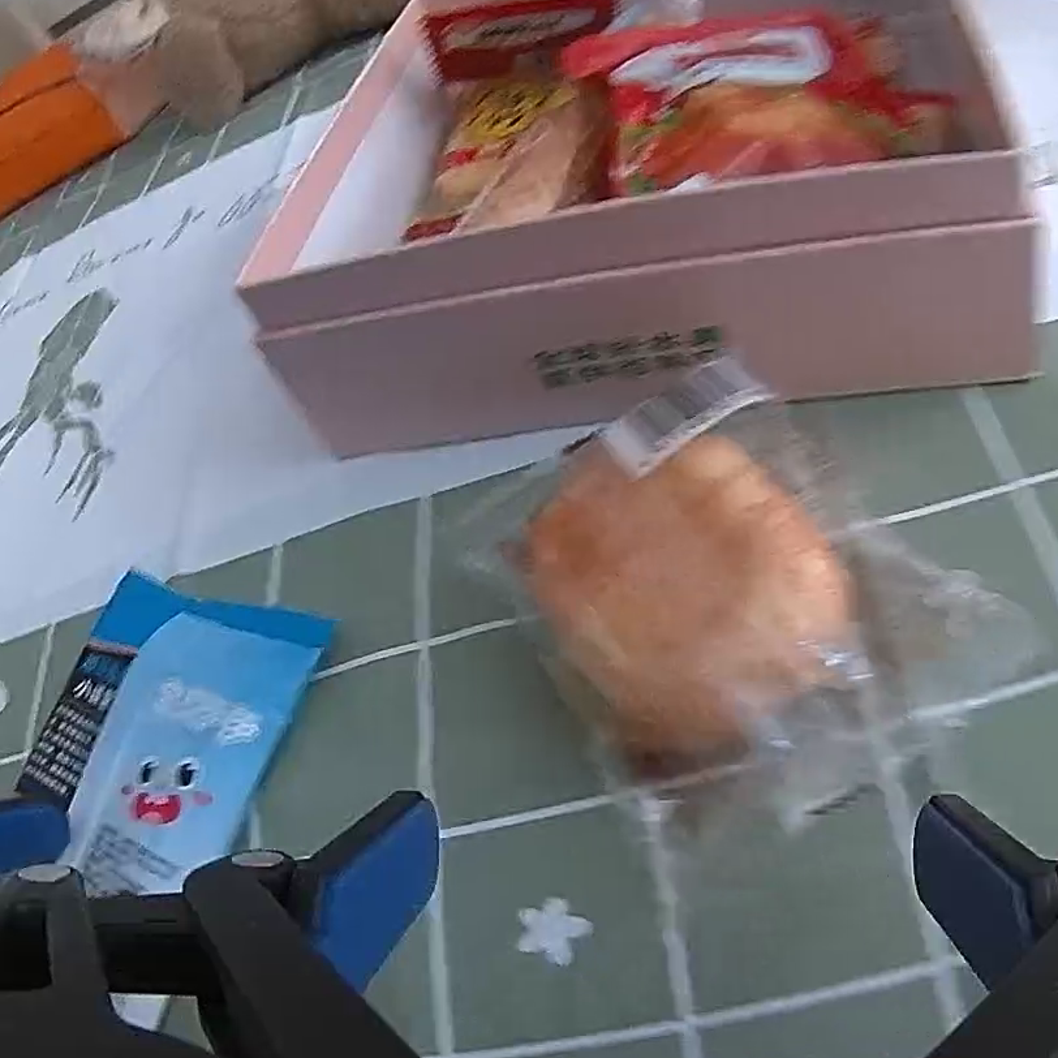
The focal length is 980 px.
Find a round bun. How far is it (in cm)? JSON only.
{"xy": [692, 586], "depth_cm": 18.3}
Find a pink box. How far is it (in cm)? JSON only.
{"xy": [851, 280], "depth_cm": 20.8}
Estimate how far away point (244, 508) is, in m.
0.276
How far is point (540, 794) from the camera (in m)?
0.202
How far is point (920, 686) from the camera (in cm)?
19.4
